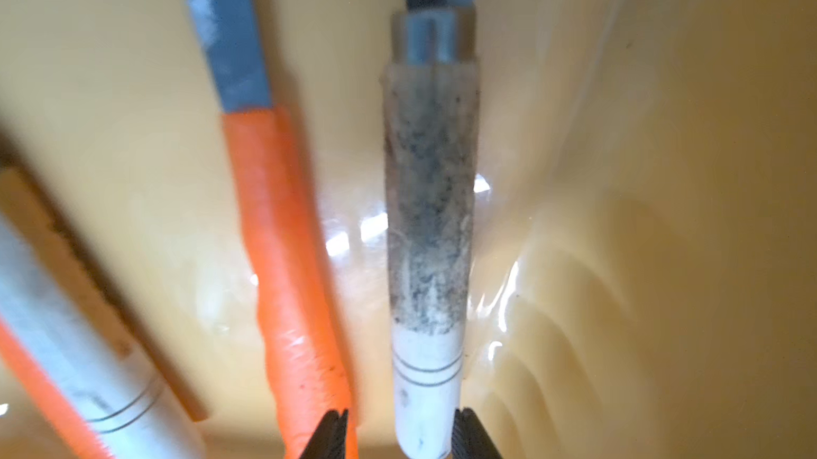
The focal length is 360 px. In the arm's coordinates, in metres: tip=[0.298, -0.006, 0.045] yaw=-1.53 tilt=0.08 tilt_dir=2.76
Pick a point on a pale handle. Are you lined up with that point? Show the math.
Pale handle: at (427, 296)
Spot straight below the gripper: (396, 371)
Gap right in the picture ≈ 0.007 m
Gap up in the picture ≈ 0.029 m
Picture right, in the arm's axes = (cos(yaw), sin(yaw)) = (cos(-1.53), sin(-1.53)) = (0.041, -0.999)
Picture up, in the arm's axes = (-sin(yaw), cos(yaw)) = (0.999, 0.041)
Move = gap right × picture right + gap up × picture up = 0.007 × (0.041, -0.999) + 0.029 × (0.999, 0.041) = (0.029, -0.006) m
Goal = tip + move = (0.298, -0.006) + (0.029, -0.006) = (0.327, -0.012) m
Distance to move = √(0.029² + (-0.006)²) = 0.030 m
Lined up (within 0.02 m)? 0.030 ≥ 0.02, so no
